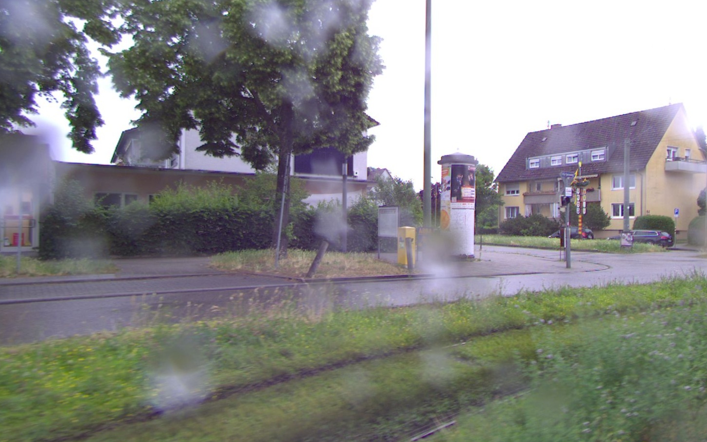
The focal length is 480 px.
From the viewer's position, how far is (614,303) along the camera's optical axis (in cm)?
827

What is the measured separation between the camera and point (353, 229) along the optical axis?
21586mm

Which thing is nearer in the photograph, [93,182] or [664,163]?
[93,182]

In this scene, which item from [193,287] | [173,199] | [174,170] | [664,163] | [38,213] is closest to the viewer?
[193,287]

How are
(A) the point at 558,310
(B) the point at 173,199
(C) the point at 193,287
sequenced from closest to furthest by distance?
(A) the point at 558,310 < (C) the point at 193,287 < (B) the point at 173,199

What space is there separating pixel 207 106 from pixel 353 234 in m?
10.1

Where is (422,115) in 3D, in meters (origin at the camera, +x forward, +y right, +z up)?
(18.14, 2.65, 3.84)

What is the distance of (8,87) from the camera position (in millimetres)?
10985

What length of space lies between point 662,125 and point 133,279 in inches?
2008

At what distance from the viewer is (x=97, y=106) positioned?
14.6 meters

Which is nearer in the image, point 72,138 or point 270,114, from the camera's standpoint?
point 72,138

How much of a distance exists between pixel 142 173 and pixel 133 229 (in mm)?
5845

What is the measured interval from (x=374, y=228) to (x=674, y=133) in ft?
136

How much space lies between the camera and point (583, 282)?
9.84m

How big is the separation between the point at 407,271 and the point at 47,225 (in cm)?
1203

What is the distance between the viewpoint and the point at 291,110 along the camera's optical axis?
706 inches

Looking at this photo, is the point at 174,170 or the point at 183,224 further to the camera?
the point at 174,170

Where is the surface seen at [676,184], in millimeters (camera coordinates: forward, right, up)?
(47878, 32734, 3551)

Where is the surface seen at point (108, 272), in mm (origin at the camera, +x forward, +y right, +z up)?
(12061, -6114, -1230)

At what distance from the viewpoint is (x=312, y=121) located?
18.5 metres

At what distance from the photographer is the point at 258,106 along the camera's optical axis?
49.9 feet

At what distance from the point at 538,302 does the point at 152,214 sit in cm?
1451

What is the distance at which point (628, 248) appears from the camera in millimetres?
27968
